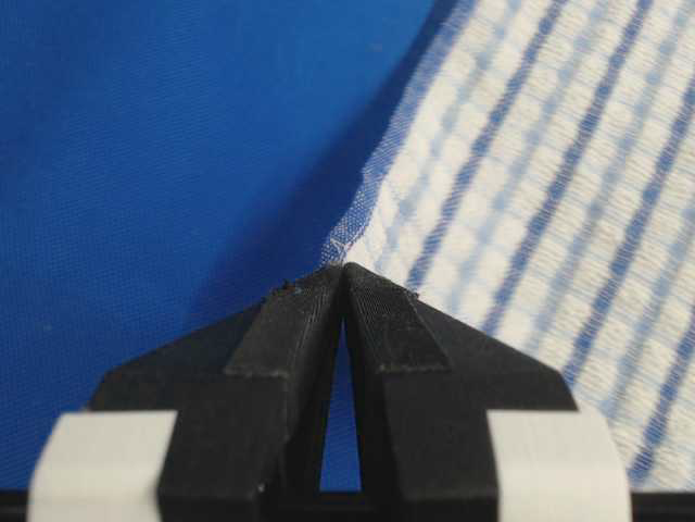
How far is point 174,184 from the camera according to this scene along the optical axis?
8.61 inches

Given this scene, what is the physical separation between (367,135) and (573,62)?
3.01 inches

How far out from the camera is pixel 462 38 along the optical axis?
0.236 meters

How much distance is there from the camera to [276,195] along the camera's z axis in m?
0.218

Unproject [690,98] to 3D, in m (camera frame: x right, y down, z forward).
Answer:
(0.119, -0.054, 0.229)

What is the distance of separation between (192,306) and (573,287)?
116 millimetres

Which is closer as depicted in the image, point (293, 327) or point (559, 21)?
point (293, 327)

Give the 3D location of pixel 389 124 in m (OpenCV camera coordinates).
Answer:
(0.018, -0.044, 0.225)

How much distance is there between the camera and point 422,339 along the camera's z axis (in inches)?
4.24

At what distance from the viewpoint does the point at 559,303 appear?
209mm

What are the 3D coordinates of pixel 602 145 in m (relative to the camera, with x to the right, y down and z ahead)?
(0.088, -0.038, 0.225)

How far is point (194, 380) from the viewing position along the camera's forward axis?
0.304ft

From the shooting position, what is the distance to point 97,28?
9.21 inches

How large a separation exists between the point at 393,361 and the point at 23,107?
18.0cm

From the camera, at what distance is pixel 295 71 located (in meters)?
0.231

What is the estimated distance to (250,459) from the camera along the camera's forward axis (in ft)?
0.259

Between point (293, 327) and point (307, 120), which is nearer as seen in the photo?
point (293, 327)

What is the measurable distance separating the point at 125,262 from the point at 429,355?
0.447 feet

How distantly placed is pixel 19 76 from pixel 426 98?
136 mm

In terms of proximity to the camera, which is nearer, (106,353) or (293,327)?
(293,327)
